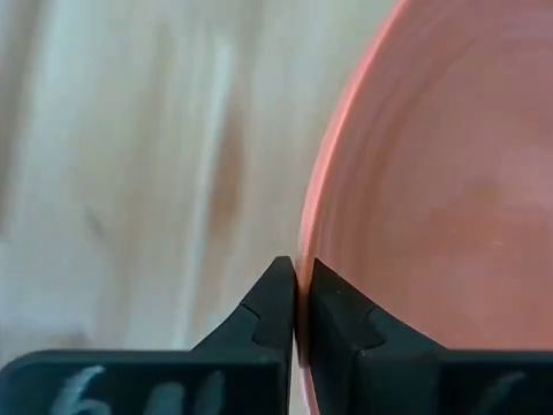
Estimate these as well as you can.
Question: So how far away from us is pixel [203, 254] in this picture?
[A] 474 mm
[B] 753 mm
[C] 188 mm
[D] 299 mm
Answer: [C]

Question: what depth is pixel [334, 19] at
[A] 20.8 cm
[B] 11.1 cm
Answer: [A]

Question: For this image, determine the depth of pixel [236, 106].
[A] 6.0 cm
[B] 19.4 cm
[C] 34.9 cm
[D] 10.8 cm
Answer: [B]

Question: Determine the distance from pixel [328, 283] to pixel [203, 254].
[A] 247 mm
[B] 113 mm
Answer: [B]

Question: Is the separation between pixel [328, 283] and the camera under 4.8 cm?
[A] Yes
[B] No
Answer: [B]

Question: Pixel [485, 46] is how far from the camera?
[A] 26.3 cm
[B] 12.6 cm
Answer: [B]

